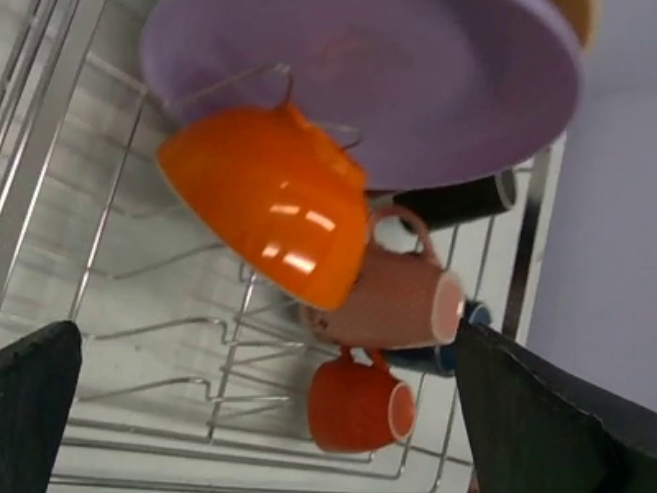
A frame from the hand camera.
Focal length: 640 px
Can you tell how far point (101, 400) is from the camera? Tell me briefly.
Point (101, 400) lies at roughly 13 inches from the camera.
Which is the more distant of point (253, 9) and point (411, 396)? Answer in a sentence.
Of point (253, 9) and point (411, 396), the one sitting further away is point (411, 396).
What distance separates point (59, 7) from the camera? Tell me briefly.
Point (59, 7) sits 11 inches from the camera.
closer one? point (178, 375) / point (99, 99)
Answer in a sentence.
When point (178, 375) and point (99, 99) are compared by distance to the camera, the closer is point (99, 99).
